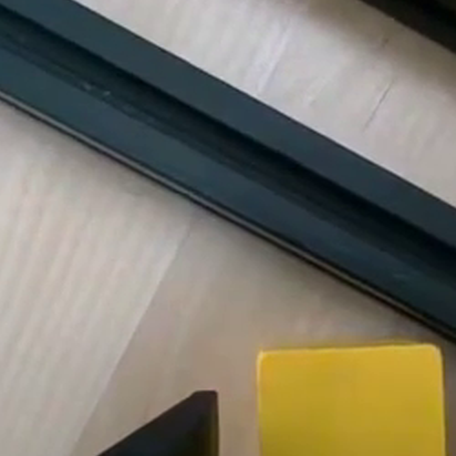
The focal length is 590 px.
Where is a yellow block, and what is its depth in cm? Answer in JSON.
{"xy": [352, 398], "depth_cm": 9.0}
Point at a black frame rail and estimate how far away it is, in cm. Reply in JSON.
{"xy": [24, 42], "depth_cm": 10.8}
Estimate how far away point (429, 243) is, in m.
0.11
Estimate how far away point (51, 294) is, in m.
0.12
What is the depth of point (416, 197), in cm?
10.8
